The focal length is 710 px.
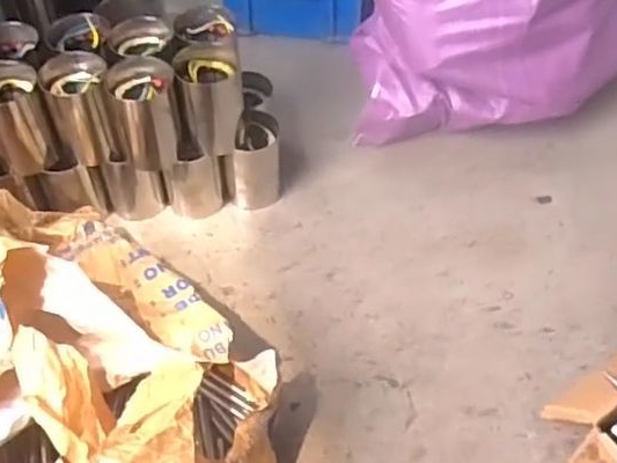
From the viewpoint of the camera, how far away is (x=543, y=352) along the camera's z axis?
962 mm

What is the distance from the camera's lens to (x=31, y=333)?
72.5cm

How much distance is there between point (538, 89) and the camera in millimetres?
1107

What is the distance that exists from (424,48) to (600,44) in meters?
0.29

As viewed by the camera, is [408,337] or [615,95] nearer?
[408,337]

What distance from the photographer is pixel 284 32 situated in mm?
1376

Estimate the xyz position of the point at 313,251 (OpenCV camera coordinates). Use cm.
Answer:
(0.7, 3.1, 107.7)

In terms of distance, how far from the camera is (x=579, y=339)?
974mm

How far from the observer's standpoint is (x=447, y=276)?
41.62 inches

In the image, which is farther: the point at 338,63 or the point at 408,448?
the point at 338,63

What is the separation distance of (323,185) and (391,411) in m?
0.41

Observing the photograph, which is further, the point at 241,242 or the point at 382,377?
the point at 241,242

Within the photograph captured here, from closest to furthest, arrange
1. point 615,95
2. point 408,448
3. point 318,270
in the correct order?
1. point 408,448
2. point 318,270
3. point 615,95

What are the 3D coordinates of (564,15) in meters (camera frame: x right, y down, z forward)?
(0.369, -0.312, 1.045)

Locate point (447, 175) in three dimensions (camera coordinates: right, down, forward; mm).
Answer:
(235, -95, 1217)

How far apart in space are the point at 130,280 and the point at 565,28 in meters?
0.72

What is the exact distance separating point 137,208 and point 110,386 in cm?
39.7

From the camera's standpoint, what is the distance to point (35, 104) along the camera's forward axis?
3.096ft

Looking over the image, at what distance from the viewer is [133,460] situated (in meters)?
0.64

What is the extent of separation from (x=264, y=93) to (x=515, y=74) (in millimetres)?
382

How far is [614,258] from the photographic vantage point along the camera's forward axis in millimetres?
1071

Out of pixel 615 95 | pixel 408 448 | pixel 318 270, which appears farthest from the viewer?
pixel 615 95

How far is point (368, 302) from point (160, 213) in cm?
36.0
